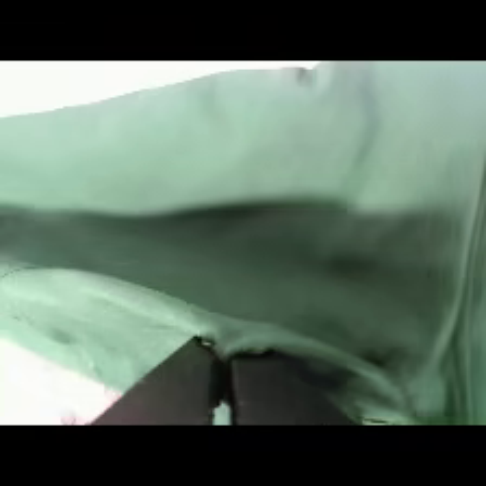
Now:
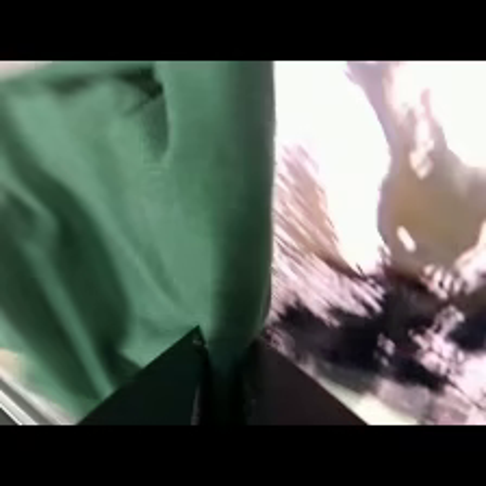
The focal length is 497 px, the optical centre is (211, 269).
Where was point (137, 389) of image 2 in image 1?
on the gripper
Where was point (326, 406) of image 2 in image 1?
on the gripper
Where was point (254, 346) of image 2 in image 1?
on the gripper
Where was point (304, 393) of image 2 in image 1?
on the gripper
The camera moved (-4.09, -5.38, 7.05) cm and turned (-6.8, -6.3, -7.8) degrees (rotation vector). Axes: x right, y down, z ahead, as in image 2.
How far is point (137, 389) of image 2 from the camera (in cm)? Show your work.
Match in image 1: it moves with the camera, so can't triangulate
Estimated depth ~ 11.3 cm
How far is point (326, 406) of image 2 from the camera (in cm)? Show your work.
Match in image 1: it moves with the camera, so can't triangulate
Estimated depth ~ 10.6 cm
